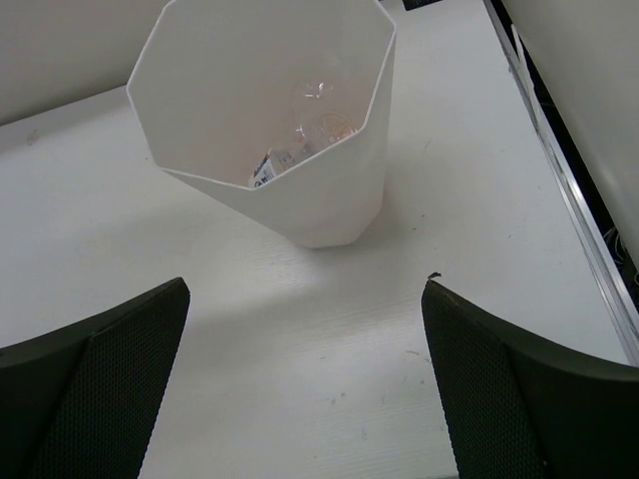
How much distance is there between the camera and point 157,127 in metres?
0.33

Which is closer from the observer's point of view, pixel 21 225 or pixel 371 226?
pixel 371 226

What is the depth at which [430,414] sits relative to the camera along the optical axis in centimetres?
46.6

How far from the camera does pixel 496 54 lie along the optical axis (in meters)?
0.58

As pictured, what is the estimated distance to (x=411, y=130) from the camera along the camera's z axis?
57.4 cm

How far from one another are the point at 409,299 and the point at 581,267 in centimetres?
21.0

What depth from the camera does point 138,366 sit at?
0.11 m

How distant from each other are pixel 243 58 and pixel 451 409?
390mm

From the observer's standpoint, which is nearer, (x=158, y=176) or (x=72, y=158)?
(x=158, y=176)

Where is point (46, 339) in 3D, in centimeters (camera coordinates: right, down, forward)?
(-6.4, 2.3, 9.1)

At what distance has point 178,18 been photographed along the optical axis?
35.1 cm

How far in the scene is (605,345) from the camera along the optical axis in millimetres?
444

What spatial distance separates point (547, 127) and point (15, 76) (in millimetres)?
867

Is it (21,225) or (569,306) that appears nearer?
(569,306)

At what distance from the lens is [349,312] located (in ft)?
1.71

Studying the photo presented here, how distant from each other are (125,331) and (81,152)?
0.73m

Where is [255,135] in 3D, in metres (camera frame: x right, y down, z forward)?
(-0.076, -0.122, 0.464)

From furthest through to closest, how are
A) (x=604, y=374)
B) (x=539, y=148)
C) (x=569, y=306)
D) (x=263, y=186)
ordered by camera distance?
(x=539, y=148), (x=569, y=306), (x=263, y=186), (x=604, y=374)

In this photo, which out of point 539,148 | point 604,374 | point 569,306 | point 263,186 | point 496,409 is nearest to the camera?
point 604,374

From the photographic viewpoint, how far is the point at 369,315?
514 millimetres

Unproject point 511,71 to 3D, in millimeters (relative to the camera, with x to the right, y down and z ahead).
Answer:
(278, -243, 567)

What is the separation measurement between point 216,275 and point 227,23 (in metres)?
0.34

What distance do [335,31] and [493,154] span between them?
28.5 cm
